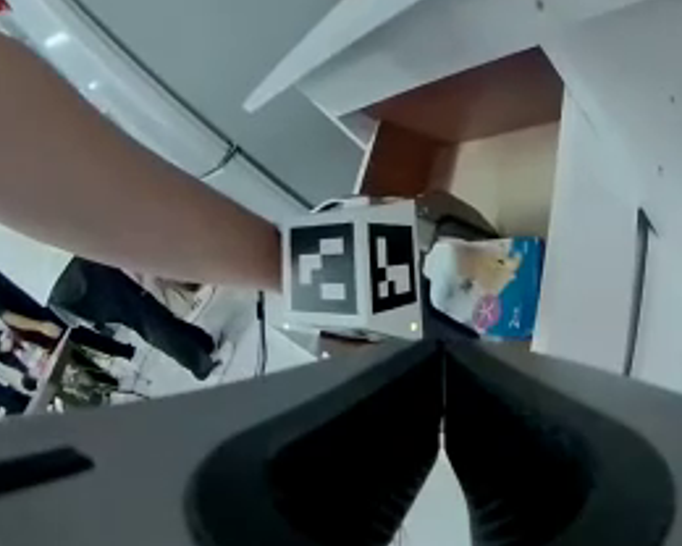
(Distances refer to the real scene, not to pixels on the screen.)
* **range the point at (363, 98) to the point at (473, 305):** 232 mm
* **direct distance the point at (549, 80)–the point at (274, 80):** 282 mm
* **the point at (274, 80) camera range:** 395 mm
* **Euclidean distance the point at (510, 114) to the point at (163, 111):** 660 mm
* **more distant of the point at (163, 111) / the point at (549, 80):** the point at (163, 111)
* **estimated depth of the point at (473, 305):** 358 mm
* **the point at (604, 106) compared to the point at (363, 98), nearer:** the point at (604, 106)
